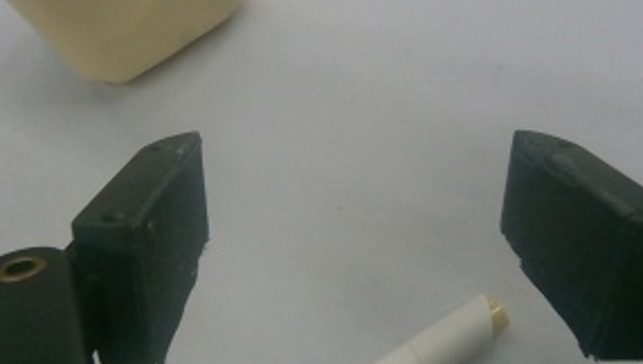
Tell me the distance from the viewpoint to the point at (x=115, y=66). 19.1 centimetres
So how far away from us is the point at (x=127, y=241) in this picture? 6.9 centimetres
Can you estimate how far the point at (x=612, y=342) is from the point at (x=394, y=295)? 8.3 centimetres
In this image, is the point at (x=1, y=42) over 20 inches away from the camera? no
